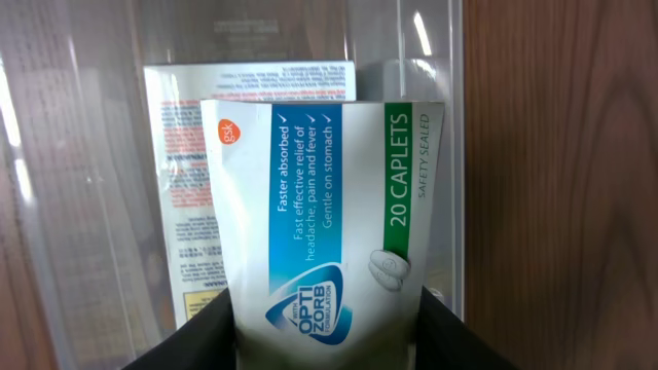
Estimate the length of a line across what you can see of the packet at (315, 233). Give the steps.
Actual span ~ 4.5 cm
Opposite edges: (220, 233), (429, 235)
Span in pixels = sqrt((429 - 220)**2 + (235 - 233)**2) = 209 px
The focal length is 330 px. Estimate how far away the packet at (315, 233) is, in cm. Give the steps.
Distance = focal length * actual span / span in pixels = 330 * 4.5 / 209 = 7.1 cm
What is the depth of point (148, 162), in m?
0.187
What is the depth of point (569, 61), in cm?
23.5
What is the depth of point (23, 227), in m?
0.179
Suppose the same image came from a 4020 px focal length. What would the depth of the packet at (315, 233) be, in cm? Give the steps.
Distance = focal length * actual span / span in pixels = 4020 * 4.5 / 209 = 86.6 cm
